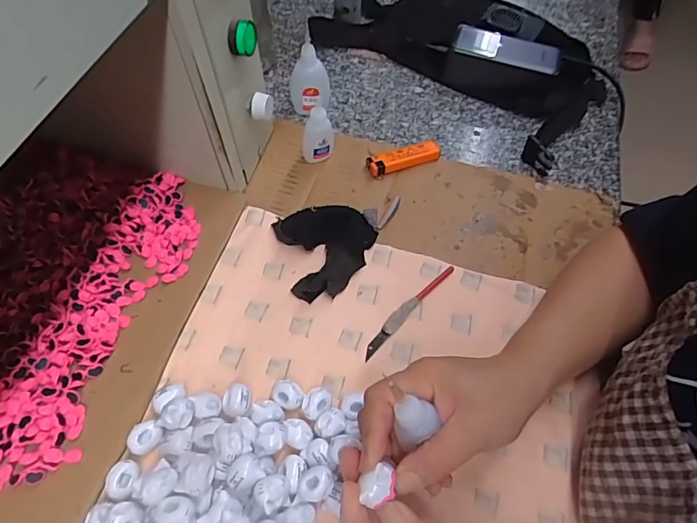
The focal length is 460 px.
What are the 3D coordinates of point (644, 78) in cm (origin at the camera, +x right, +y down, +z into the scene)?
(94.5, -58.4, 148.1)

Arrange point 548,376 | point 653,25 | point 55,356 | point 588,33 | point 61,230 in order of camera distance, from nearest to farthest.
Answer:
1. point 548,376
2. point 55,356
3. point 61,230
4. point 588,33
5. point 653,25

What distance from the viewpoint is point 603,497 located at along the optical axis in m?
0.30

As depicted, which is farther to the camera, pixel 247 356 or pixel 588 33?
pixel 588 33

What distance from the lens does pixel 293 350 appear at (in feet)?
1.28

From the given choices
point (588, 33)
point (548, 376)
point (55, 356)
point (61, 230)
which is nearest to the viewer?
point (548, 376)

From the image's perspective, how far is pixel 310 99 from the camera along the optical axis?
20.73 inches

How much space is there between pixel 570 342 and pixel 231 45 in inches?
13.58

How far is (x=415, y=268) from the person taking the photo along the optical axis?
432 mm

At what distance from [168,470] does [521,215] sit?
0.38m

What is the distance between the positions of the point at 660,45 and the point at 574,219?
1.36 m

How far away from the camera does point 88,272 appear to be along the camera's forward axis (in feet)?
1.31

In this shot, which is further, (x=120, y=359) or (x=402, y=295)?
(x=402, y=295)

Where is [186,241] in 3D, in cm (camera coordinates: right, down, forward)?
(-14.7, -1.8, 42.0)

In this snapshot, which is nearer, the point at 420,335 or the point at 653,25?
the point at 420,335

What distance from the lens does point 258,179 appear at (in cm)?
48.2

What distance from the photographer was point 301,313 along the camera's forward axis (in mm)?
410

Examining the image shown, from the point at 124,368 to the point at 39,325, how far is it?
0.251 feet

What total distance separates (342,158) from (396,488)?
0.34m

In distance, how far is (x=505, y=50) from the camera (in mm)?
519

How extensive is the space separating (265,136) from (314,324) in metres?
0.22

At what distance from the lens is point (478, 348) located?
39.7cm

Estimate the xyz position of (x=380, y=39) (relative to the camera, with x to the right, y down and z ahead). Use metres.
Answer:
(0.042, -0.286, 0.599)
